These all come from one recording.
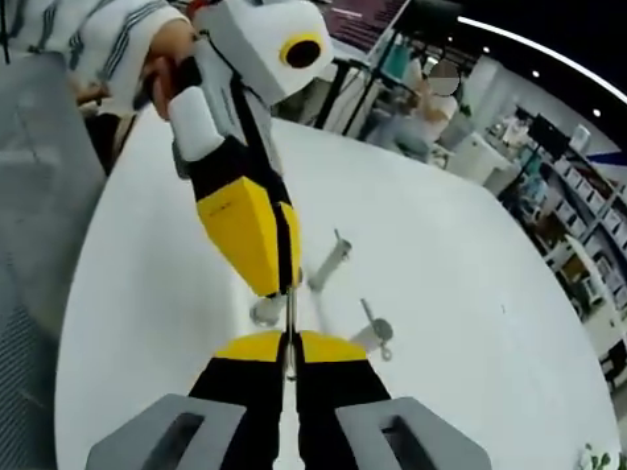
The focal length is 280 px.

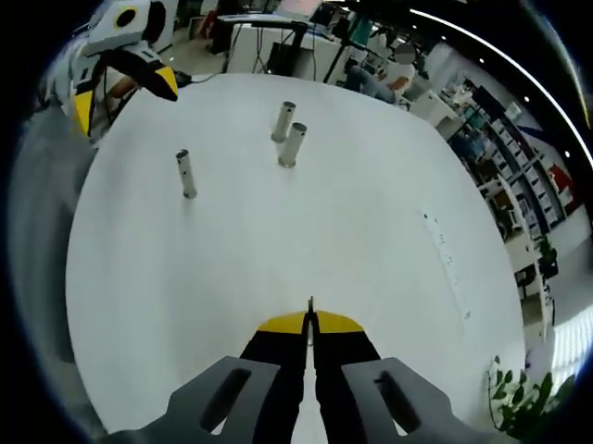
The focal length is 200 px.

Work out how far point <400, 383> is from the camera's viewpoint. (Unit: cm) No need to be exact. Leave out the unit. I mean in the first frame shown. 23
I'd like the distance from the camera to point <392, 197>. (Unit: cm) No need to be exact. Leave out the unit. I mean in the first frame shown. 50
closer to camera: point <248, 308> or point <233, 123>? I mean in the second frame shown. point <248, 308>
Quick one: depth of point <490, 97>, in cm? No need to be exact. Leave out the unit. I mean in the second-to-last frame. 430
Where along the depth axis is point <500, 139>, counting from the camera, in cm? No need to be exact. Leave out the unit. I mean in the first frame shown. 353
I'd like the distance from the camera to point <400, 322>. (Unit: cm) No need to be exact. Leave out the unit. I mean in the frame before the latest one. 28
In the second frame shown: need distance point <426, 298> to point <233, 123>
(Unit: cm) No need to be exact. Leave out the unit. 41
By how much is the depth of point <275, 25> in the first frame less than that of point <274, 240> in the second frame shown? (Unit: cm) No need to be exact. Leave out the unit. 9
